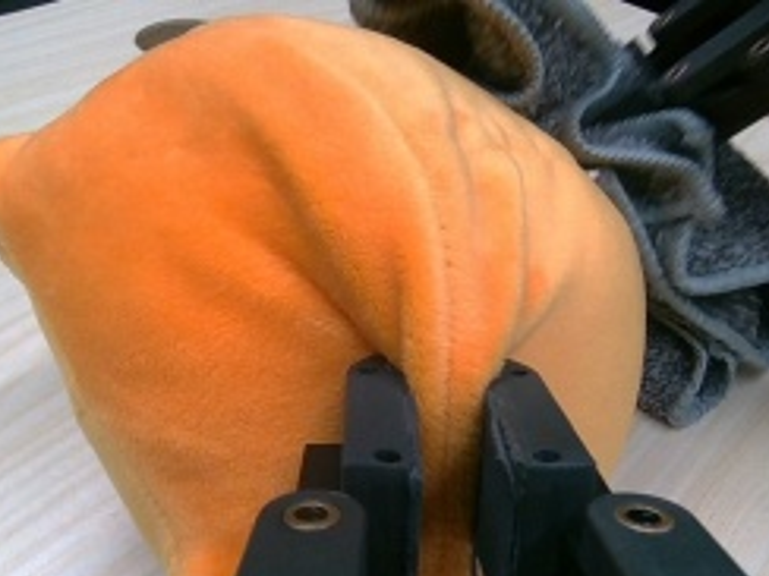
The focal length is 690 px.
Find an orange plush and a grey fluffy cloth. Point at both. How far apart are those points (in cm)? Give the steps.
Orange plush: pixel (288, 212), depth ≈ 9.8 cm
Grey fluffy cloth: pixel (748, 275), depth ≈ 18.3 cm
Gap across the image ≈ 11.3 cm
Depth gap = 18.3 - 9.8 = 8.5 cm
Straight-line distance = √(gap across the image² + depth gap²) = √(11.3² + 8.5²) = 14.1 cm
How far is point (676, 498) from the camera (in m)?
0.192
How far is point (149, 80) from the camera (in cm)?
10.6
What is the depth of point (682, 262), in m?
0.180
